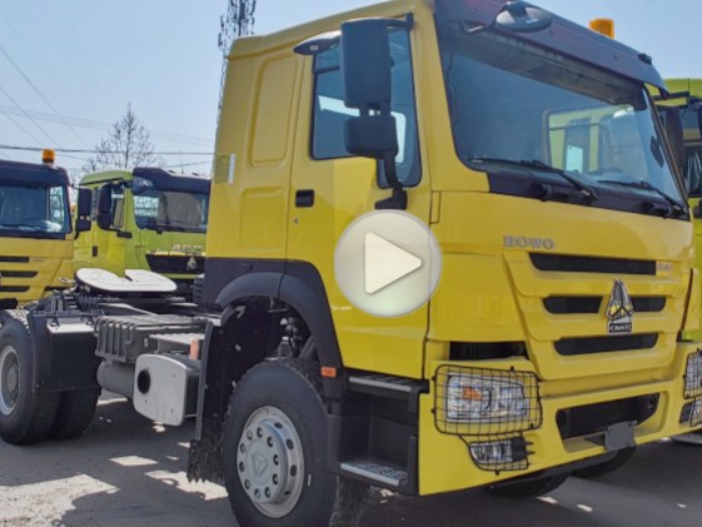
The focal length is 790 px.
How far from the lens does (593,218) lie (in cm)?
376

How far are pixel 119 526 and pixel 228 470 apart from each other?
82 centimetres

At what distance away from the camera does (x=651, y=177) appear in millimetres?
4363

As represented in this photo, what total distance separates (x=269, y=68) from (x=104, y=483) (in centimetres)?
305

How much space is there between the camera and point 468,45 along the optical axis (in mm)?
3683

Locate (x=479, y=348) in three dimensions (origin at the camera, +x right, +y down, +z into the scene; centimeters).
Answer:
(56, 37, 343)

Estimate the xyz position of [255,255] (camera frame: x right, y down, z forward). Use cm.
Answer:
(-53, -4, 443)

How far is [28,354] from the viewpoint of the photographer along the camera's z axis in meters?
6.41

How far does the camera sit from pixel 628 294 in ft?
12.8

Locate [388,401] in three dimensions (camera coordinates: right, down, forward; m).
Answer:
(0.17, 0.64, 3.65)

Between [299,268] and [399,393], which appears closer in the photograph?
[399,393]

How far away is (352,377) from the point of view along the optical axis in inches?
144

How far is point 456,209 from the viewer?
334 cm

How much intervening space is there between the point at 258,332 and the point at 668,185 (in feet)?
8.18

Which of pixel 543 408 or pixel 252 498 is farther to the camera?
pixel 252 498

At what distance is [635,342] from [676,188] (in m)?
1.05

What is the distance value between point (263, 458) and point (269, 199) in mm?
1392

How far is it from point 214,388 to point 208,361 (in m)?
0.16

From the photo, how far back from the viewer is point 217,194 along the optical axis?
478 centimetres

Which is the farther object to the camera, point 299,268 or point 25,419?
point 25,419

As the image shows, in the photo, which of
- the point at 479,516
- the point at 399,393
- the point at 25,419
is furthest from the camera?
the point at 25,419

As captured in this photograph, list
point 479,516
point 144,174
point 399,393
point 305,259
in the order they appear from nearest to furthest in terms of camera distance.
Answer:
point 399,393 → point 305,259 → point 479,516 → point 144,174

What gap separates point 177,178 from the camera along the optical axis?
37.0 ft
